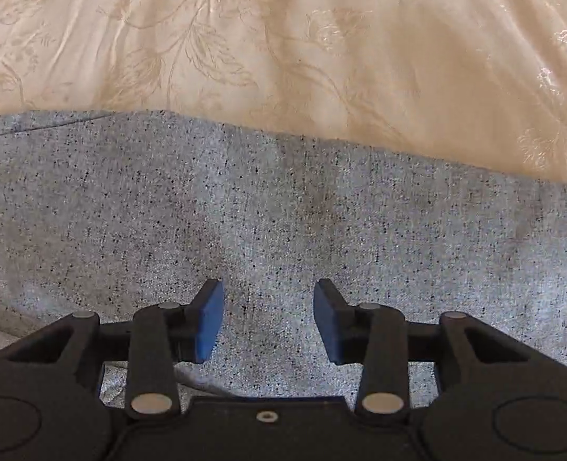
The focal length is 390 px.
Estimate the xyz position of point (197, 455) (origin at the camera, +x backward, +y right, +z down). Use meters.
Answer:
(-0.052, -0.013, 0.035)

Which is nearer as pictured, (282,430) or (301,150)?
(282,430)

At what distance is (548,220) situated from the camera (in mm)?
254

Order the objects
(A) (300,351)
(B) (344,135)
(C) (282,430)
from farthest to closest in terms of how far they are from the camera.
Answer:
(B) (344,135) → (A) (300,351) → (C) (282,430)

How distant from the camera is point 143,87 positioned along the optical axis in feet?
0.90

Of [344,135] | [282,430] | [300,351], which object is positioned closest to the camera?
[282,430]

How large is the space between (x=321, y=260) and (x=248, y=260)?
0.148 feet

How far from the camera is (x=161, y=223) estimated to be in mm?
235

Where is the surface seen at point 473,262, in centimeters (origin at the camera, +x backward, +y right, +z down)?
(-24.9, 13.1, 2.4)

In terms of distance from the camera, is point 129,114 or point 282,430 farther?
point 129,114

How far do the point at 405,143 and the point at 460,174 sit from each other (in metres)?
0.05

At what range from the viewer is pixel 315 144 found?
264mm

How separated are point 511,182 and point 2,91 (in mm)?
423

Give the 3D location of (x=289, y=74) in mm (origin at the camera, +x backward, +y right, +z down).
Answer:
(-280, 5, -118)

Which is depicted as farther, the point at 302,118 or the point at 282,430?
the point at 302,118

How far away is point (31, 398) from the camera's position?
5.5 cm

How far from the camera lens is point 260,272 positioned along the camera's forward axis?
232 mm

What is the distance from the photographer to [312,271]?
9.37 inches

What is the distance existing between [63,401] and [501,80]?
1.189ft

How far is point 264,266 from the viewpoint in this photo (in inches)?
9.19

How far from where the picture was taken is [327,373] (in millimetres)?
221

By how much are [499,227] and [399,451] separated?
24.6cm

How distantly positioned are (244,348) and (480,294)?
161mm
